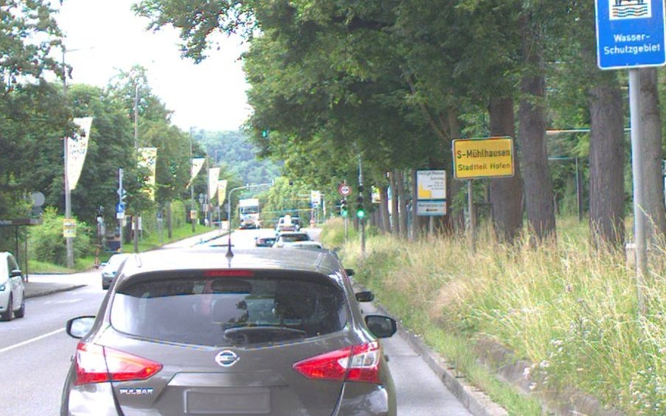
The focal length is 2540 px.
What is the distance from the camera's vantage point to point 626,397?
1748cm

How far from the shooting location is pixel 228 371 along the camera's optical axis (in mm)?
12462

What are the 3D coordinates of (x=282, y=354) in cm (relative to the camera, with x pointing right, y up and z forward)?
(-25, -72, 1253)

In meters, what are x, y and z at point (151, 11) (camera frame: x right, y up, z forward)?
(-3.69, 3.98, 51.78)

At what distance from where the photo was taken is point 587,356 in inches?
781

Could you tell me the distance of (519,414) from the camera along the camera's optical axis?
2078 cm

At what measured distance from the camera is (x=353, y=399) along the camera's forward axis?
12.6 meters

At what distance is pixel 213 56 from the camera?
1987 inches

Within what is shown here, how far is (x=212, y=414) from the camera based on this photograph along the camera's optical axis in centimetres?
1252

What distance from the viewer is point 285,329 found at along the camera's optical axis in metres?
12.7

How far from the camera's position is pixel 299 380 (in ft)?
41.0

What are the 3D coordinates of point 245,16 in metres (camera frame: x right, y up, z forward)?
(-1.85, 3.99, 53.42)
